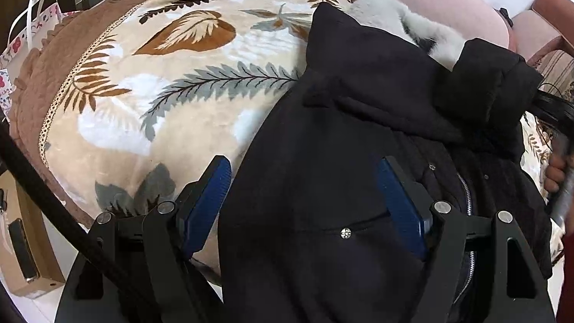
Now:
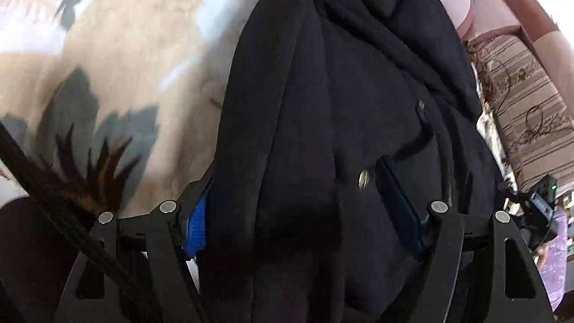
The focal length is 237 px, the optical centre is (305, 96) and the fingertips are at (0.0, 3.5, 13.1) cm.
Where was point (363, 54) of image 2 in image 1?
[366, 132]
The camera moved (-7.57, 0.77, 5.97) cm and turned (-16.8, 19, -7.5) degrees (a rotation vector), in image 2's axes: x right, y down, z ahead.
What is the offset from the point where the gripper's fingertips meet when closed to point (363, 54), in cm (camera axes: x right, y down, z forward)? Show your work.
Match in image 1: (366, 132)
Lens distortion: small
Corrected for the turn = (366, 132) rotated by (16.8, -19, 7.5) degrees = (285, 64)
Disparity in x = 285 − 363 = -78 px
Pixels from centre = 285 − 305 = -20 px
Depth = (focal length × move right − pixels from centre × move ahead) ÷ disparity = (237 × (-7.57) − (-20) × 5.97) ÷ (-78) = (-1794.09 − (-119.4)) ÷ (-78) = -1674.69 ÷ (-78) = 21.5 cm
Right of the camera ≈ 5.5 cm
Down from the camera ≈ -3.9 cm
From the fingertips = (right, down, depth) − fingertips = (5.5, -3.9, 21.5) − (0.0, 3.5, 13.1) = (5.5, -7.4, 8.4) cm
Between the fingers? no
